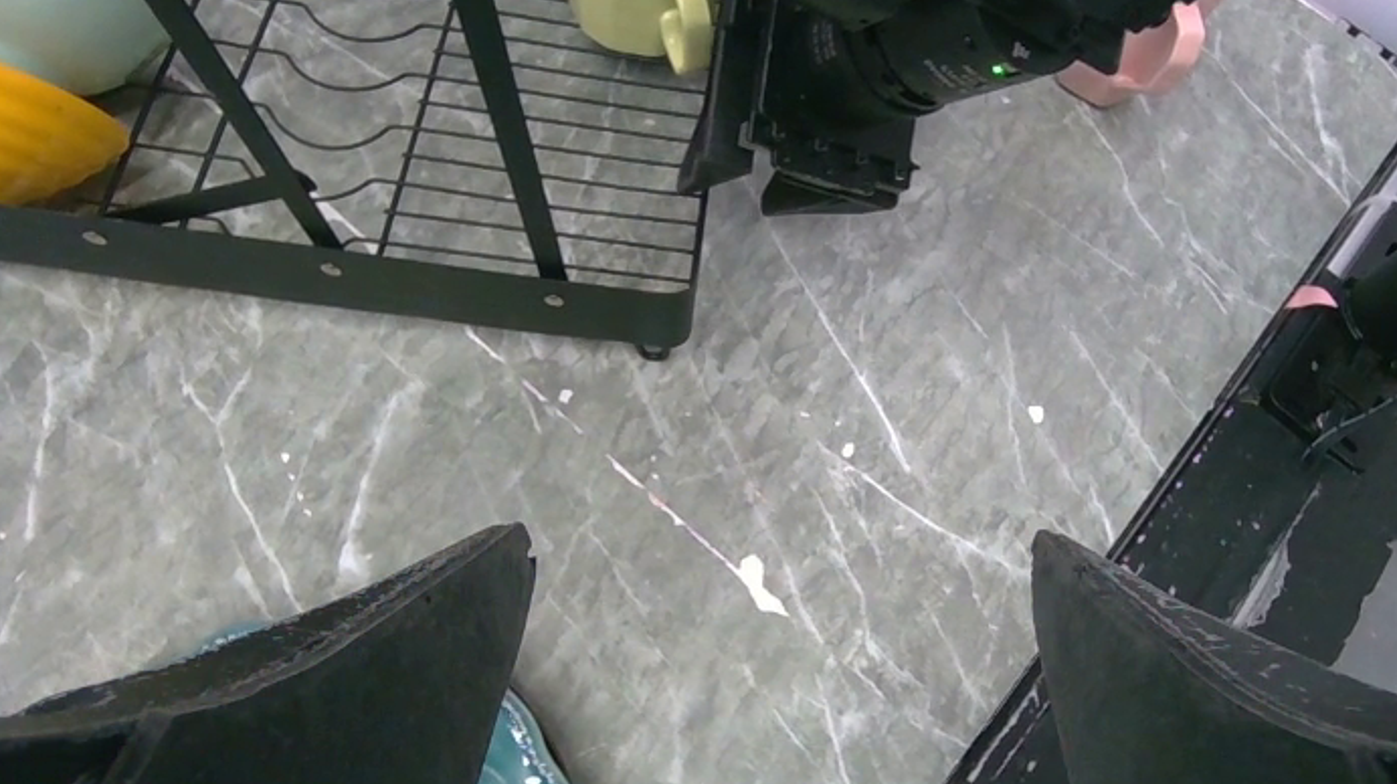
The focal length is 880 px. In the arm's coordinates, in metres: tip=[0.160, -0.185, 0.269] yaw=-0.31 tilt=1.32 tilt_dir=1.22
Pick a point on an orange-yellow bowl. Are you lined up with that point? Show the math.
Orange-yellow bowl: pixel (37, 140)
Spot straight below the gripper: (701, 729)
Error right in the image ≈ -0.293 m
Error up in the image ≈ 0.217 m
Image right, in the arm's axes = (cos(yaw), sin(yaw)) = (cos(-0.31), sin(-0.31)) = (0.952, -0.305)
Image up, in the arm's axes = (-sin(yaw), cos(yaw)) = (0.305, 0.952)
Move = error right × image right + error up × image up = -0.293 × (0.952, -0.305) + 0.217 × (0.305, 0.952) = (-0.213, 0.296) m
New position = tip + move = (0.160, -0.185) + (-0.213, 0.296) = (-0.053, 0.111) m
Distance to move = √((-0.213)² + 0.296²) = 0.365 m
Lined up (within 0.02 m)? 0.365 ≥ 0.02, so no
